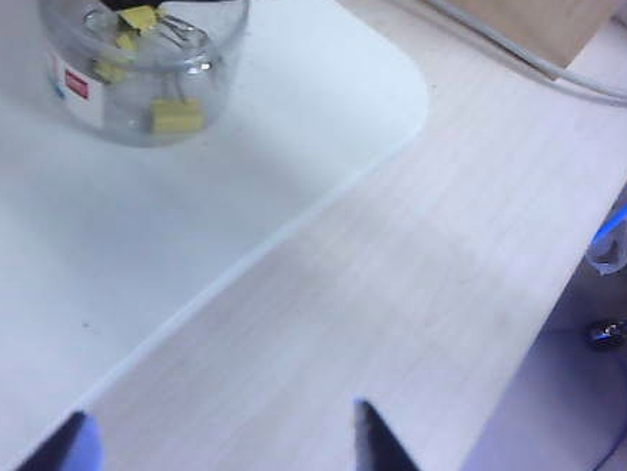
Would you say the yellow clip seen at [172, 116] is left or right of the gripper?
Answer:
left
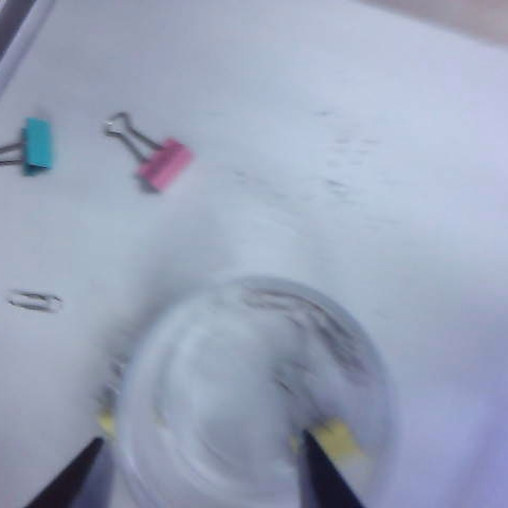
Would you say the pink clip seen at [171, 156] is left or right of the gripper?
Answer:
left
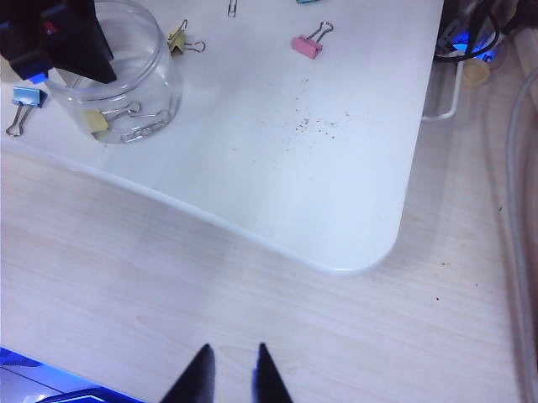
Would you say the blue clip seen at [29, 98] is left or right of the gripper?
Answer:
left
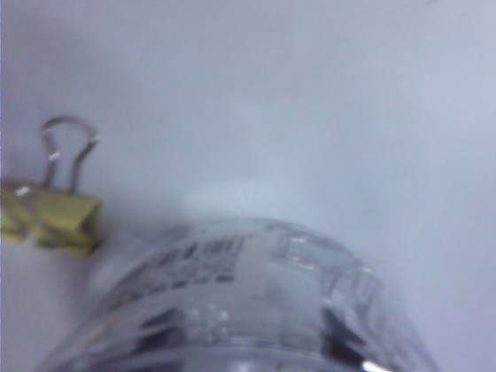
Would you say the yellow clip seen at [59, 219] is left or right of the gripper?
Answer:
left
